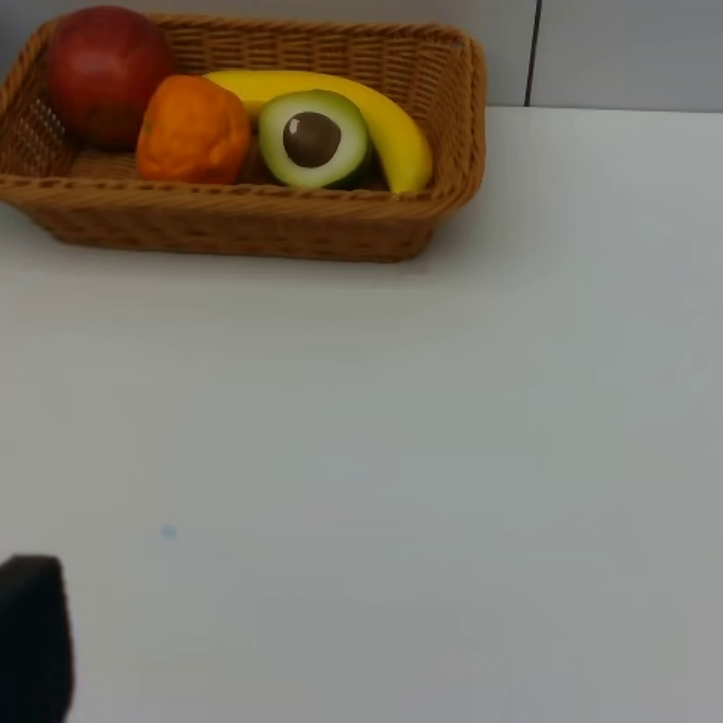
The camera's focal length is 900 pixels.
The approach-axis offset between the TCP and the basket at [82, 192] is 39.2 cm.
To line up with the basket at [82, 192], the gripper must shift left.
